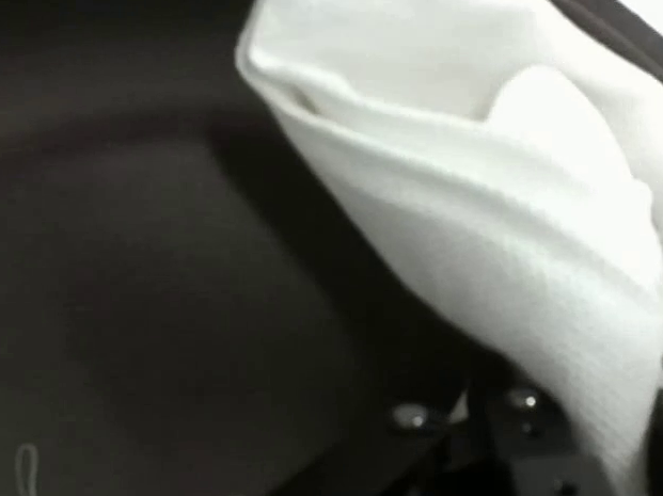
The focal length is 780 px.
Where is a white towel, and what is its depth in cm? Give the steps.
Location: (515, 162)
Edge pixels: (401, 280), (629, 65)
Size in the image = sqrt((629 - 401)^2 + (280 - 65)^2) = 313 px
Real size ≈ 5.6 cm
Depth = focal length * real size / size in the image = 780 * 5.6 / 313 = 14.0 cm
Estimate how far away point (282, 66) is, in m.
0.132
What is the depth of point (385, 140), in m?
0.130
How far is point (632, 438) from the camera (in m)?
0.131
